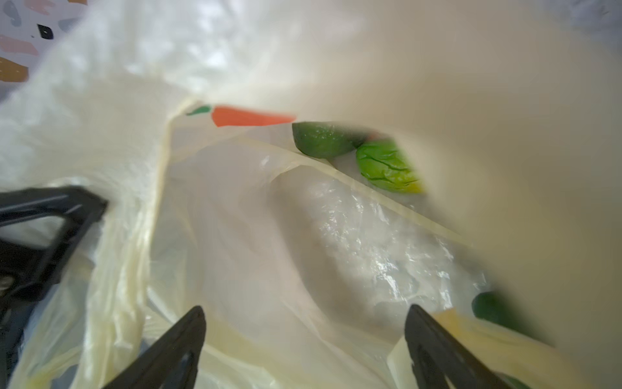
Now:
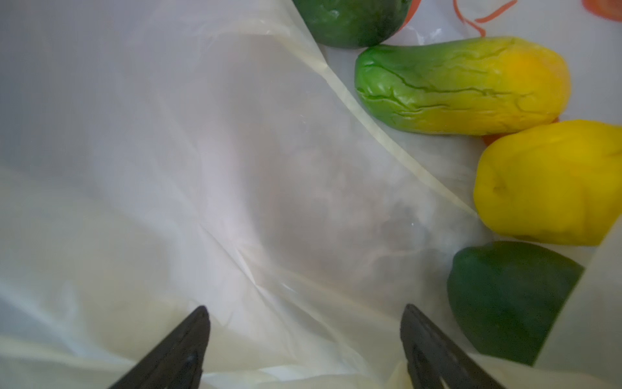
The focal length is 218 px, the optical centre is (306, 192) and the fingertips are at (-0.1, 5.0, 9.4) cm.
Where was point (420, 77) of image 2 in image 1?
[400, 162]
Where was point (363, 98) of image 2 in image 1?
[368, 180]
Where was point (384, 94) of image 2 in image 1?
[378, 177]
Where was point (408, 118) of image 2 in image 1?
[402, 189]
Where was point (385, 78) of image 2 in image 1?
[377, 166]
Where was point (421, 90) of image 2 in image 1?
[404, 171]
